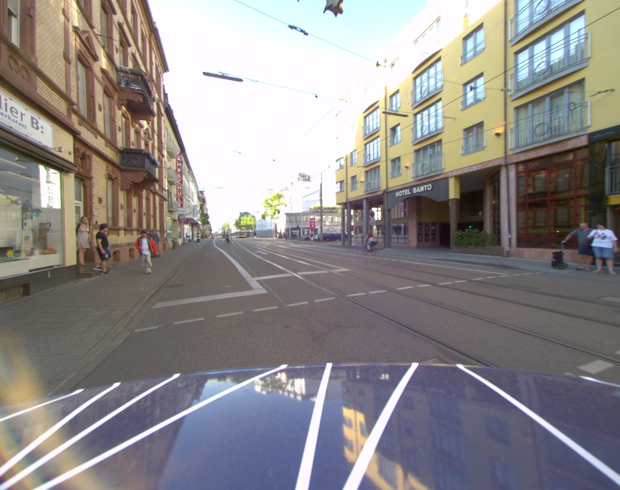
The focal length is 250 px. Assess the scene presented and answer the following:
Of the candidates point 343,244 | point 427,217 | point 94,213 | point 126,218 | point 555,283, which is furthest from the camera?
point 343,244

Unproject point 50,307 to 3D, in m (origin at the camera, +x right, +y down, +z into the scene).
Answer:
(-5.57, 1.35, 6.06)

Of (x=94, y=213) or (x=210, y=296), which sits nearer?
(x=210, y=296)

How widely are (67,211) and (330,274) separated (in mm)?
8386

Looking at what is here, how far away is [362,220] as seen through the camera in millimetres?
31048

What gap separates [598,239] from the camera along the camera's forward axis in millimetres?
7931

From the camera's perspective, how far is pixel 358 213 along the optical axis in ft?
97.7

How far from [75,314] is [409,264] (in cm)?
1214

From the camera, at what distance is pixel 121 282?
357 inches

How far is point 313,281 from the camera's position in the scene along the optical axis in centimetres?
873

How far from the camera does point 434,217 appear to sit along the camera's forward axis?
75.3 feet

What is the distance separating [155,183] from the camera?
15.3 metres

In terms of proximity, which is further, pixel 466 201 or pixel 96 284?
pixel 466 201

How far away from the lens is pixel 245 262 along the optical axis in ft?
49.5

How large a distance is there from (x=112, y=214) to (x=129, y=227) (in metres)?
2.27

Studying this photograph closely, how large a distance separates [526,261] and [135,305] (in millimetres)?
15258

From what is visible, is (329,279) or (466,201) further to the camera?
(466,201)

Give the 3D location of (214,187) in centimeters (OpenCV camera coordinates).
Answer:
(-1350, -839, 3799)

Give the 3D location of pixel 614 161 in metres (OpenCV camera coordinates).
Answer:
(11.88, -3.23, 8.81)

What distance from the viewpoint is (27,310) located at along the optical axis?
5.81 m

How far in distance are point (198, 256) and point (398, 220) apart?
1824cm

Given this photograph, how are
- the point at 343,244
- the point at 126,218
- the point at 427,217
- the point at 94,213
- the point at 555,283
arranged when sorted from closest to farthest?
the point at 555,283 → the point at 94,213 → the point at 126,218 → the point at 427,217 → the point at 343,244

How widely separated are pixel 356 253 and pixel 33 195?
1714 centimetres
